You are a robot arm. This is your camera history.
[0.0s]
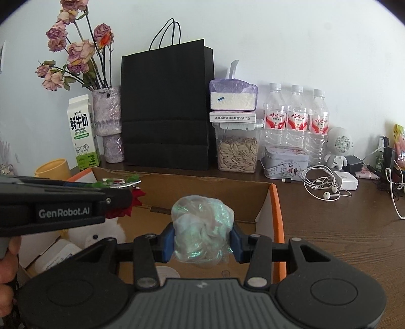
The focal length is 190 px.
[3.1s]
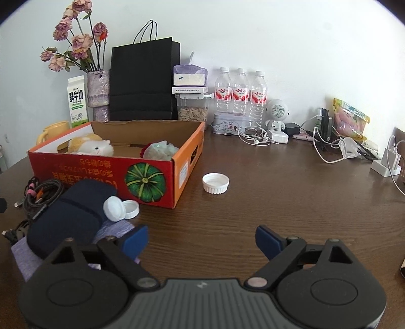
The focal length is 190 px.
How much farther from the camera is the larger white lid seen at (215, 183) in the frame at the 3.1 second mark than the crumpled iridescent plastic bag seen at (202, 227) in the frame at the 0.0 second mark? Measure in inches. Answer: 6.9 inches.
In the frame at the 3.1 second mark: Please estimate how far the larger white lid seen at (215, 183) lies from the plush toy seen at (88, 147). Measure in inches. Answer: Approx. 10.5 inches.
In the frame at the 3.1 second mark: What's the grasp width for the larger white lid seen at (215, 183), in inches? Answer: Approx. 1.6 inches.
